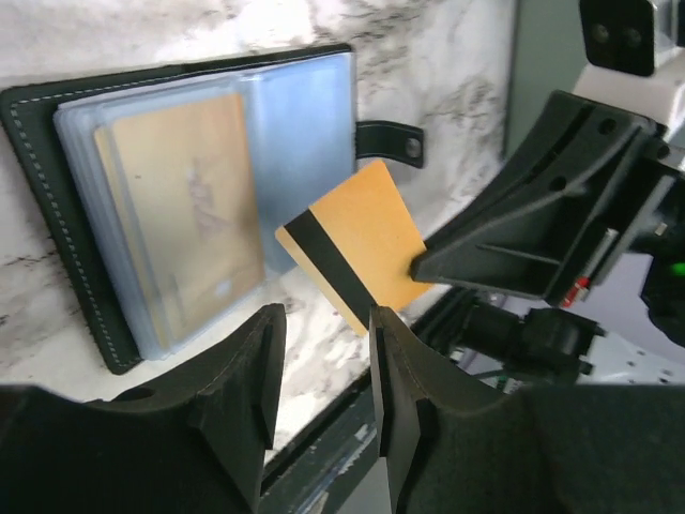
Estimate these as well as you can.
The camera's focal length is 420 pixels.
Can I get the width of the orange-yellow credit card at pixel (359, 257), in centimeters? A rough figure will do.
roughly 5 centimeters
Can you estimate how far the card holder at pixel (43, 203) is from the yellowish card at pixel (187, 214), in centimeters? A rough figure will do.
It comes to 4 centimeters.
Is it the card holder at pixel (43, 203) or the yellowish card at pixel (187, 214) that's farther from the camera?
I'd go with the yellowish card.
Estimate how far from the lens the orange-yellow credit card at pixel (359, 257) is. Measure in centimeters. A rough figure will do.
It's roughly 19 centimeters from the lens.
